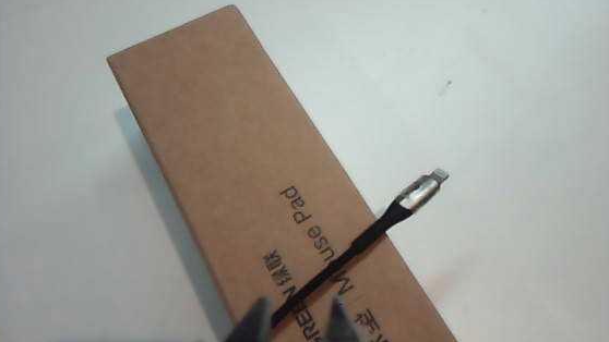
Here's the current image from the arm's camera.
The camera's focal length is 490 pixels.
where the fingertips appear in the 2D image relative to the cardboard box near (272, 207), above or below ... below
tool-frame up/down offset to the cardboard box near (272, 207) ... down 0.048 m
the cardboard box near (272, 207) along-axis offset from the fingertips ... 0.091 m
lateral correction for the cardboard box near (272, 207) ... left
